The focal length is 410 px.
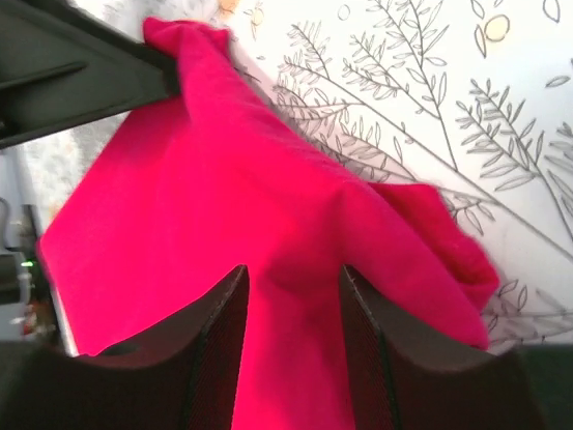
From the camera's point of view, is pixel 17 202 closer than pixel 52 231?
No

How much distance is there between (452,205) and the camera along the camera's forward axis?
127mm

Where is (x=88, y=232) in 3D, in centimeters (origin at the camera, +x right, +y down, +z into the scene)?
(-11.5, 1.0, 23.8)

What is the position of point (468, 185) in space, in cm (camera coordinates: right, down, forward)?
(5.6, -0.9, 12.3)

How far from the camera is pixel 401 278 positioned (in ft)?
0.393

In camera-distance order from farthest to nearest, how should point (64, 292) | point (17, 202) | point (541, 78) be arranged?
point (17, 202) → point (64, 292) → point (541, 78)

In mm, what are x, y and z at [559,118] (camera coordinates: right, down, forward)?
(72, -26, 105)

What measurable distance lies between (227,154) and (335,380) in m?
0.098

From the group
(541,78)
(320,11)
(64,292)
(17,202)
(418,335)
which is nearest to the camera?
(418,335)

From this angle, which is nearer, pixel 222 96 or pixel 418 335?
pixel 418 335

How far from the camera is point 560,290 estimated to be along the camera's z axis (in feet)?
0.344

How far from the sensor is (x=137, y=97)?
0.614 ft

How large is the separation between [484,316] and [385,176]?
5.6 cm

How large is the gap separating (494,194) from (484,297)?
1.20 inches

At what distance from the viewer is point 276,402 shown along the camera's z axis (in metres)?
0.149

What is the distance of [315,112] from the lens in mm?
170

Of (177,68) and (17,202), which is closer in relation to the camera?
(177,68)

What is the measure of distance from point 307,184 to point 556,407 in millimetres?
117

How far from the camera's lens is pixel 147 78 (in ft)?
0.605

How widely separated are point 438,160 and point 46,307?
1.599 ft

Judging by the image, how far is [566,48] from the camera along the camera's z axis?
0.342 ft

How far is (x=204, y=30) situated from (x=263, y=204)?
0.108 m

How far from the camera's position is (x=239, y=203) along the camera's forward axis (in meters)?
0.174
